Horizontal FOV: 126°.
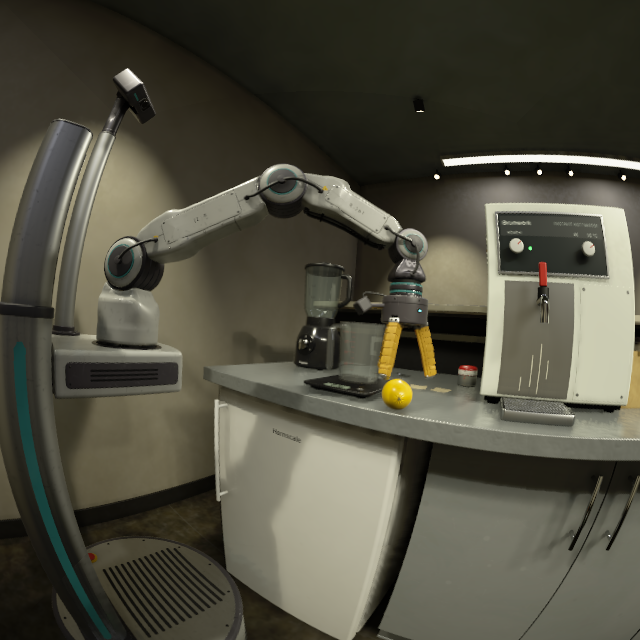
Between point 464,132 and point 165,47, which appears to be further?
point 464,132

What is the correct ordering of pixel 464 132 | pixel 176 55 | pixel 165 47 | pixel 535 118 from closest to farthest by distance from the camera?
pixel 165 47
pixel 176 55
pixel 535 118
pixel 464 132

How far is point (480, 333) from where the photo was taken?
1017 mm

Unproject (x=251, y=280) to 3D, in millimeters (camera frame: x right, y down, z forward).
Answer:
(-411, -237, 1707)

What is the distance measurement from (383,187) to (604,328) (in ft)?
8.700

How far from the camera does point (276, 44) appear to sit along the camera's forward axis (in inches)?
42.77

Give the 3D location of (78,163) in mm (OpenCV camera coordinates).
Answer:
(-375, -243, 295)

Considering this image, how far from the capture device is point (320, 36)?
1025mm

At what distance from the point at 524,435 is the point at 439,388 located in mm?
387

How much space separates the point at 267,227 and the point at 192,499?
1709mm

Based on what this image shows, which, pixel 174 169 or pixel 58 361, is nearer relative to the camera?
pixel 58 361

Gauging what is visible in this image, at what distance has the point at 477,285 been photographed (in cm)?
216.0

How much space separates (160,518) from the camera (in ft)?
3.493

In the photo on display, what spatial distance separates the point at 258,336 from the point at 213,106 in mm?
1449

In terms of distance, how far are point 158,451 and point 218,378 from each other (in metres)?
0.841

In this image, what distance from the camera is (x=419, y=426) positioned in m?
0.463

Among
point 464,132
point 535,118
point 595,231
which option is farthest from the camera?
point 464,132

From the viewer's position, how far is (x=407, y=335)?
3.847 ft

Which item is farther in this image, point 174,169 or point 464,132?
point 464,132

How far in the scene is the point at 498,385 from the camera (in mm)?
547

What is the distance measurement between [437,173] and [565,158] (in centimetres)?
117.9

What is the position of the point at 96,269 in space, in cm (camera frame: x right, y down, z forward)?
(-92.4, -20.9, 94.6)

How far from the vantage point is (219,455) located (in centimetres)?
81.1
